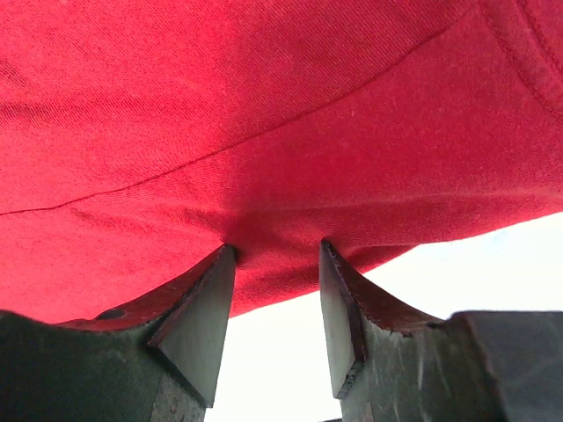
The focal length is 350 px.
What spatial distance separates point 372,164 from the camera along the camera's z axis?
0.120 meters

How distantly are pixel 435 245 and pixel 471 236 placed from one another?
1.5 cm

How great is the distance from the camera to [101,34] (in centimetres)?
10.4

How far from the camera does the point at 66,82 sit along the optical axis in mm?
114

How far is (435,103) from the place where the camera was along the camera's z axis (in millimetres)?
110

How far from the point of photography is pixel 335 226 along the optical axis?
141mm

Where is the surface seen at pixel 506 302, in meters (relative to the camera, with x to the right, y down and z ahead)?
(0.109, 0.047, 0.172)

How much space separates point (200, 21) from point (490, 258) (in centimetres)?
14.8

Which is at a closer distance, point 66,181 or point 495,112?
point 495,112

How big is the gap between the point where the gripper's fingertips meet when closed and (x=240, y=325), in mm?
64

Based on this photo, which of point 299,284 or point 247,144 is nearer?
point 247,144

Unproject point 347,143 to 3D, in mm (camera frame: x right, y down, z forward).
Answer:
(20, -23, 119)

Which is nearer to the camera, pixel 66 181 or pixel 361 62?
pixel 361 62

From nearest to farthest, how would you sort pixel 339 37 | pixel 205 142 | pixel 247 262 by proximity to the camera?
pixel 339 37, pixel 205 142, pixel 247 262

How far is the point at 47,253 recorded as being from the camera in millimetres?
158

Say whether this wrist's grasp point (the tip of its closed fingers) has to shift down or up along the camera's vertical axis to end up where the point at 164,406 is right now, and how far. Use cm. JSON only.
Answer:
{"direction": "down", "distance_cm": 2.4}

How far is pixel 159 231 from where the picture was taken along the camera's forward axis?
0.476 ft

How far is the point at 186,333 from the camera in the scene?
81 mm

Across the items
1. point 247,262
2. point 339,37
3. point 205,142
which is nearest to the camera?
point 339,37

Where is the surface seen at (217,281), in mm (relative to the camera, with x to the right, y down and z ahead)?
(-23, 24, 114)

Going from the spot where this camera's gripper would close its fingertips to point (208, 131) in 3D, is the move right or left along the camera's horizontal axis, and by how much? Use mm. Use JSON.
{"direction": "left", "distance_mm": 22}

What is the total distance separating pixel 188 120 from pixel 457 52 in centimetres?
8.7

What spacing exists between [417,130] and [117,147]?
0.105 meters

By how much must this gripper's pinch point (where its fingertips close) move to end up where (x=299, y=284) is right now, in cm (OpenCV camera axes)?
(1.0, 1.6, 0.8)

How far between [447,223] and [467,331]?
11.1cm

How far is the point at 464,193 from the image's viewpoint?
126mm

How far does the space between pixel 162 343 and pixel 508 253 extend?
147 millimetres
